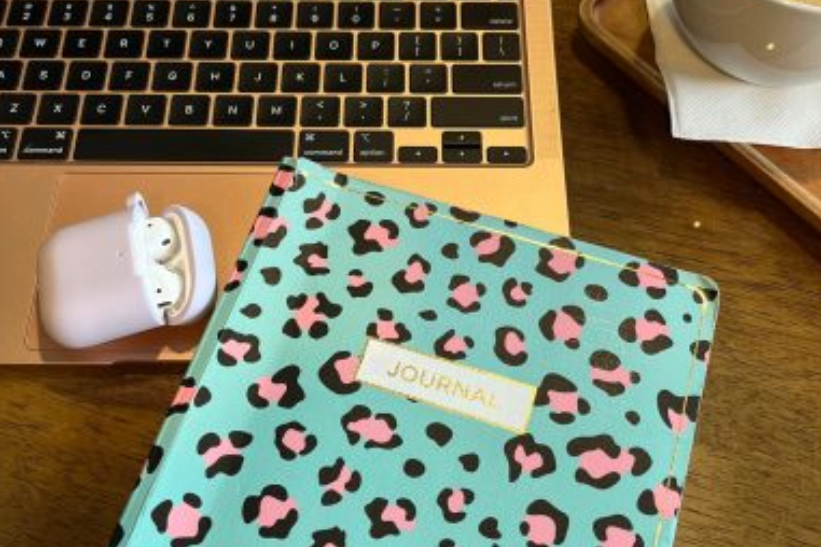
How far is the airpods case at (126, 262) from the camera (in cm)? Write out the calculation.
Endpoints: (37, 271), (216, 271)
Physical size ≈ 8.7 cm
Apparent size = 216 - 37 = 179 px
Focal length ≈ 1110 px
Distance = focal length * physical size / apparent size = 1110 * 8.7 / 179 = 53.9 cm
